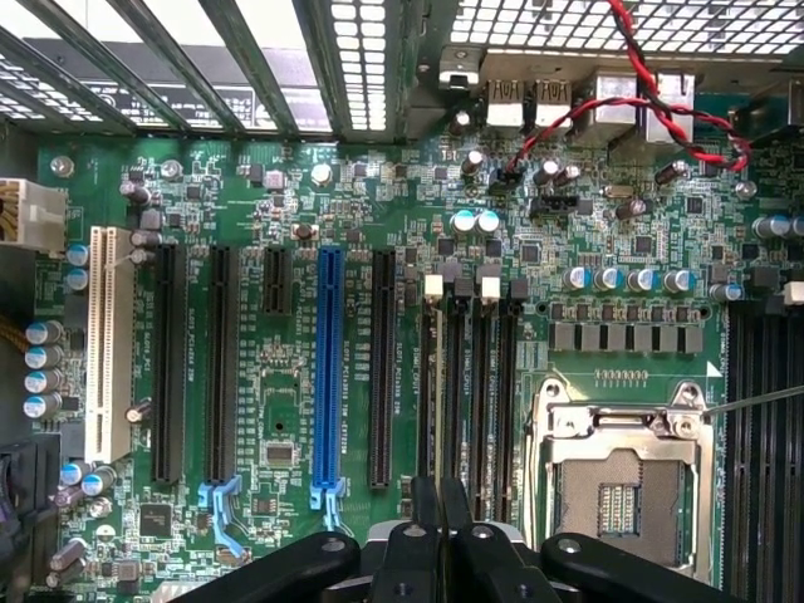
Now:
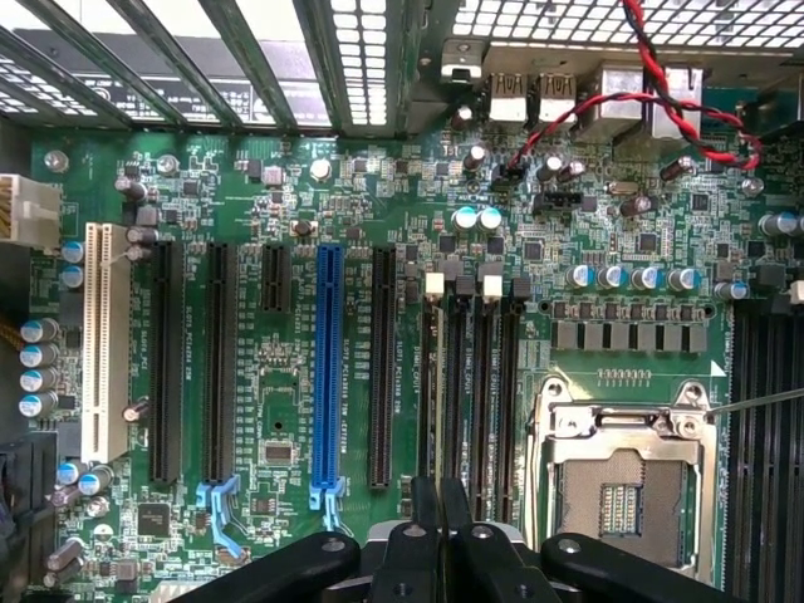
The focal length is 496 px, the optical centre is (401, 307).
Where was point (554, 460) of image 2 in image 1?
[553, 460]
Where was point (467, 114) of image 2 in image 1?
[465, 120]
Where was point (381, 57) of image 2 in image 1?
[380, 63]
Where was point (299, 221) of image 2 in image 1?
[300, 225]
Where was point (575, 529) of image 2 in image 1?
[575, 529]
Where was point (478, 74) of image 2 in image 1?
[475, 81]
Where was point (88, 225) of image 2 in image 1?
[93, 229]
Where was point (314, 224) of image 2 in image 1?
[315, 227]
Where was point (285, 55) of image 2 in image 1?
[287, 63]
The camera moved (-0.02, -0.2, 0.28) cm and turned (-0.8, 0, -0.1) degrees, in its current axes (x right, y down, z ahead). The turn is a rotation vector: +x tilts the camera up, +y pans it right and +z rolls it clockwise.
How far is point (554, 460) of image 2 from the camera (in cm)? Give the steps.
In image 1: (553, 460)
Lens distortion: small
Without the rotation = (553, 460) rotated by (0.8, 0, 0.1) degrees = (552, 453)
Shift in y = 453 − 460 = -7 px, too small to triangulate
Estimated depth ≈ 19.0 cm
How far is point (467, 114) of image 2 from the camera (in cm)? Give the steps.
In image 1: (465, 120)
Lens distortion: small
Without the rotation = (465, 120) rotated by (0.8, 0, 0.1) degrees = (466, 112)
Shift in y = 112 − 114 = -2 px, too small to triangulate
Estimated depth ≈ 18.0 cm
